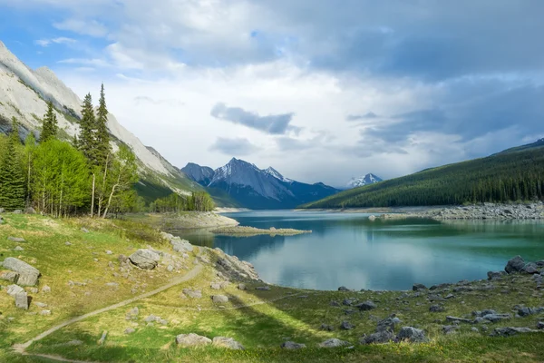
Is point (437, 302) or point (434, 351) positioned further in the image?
point (437, 302)

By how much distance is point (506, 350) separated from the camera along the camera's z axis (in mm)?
12883

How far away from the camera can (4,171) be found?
202ft

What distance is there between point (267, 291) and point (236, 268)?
60.4 ft

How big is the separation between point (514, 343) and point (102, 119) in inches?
3037

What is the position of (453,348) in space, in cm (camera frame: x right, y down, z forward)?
(756, 692, 1359)

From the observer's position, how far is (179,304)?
2719 cm

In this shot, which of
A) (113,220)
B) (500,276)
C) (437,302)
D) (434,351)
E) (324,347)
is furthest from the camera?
(113,220)

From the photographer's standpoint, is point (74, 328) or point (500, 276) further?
point (500, 276)

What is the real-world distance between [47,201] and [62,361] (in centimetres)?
5901

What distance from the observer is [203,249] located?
171 feet

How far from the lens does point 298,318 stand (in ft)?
81.8

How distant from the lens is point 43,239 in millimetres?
33281

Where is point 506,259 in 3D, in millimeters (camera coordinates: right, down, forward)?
(44798, 14817, 62469)

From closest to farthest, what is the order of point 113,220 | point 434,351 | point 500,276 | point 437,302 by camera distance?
point 434,351
point 437,302
point 500,276
point 113,220

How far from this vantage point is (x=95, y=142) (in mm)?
71750

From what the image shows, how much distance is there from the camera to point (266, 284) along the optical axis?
38.1 metres

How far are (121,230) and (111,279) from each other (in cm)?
2052

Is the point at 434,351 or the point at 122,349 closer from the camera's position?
the point at 434,351

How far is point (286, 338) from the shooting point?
20.2 m

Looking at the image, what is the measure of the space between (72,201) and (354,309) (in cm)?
6061

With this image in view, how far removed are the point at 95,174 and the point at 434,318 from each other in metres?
65.8

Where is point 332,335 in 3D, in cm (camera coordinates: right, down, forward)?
(372, 949, 2019)
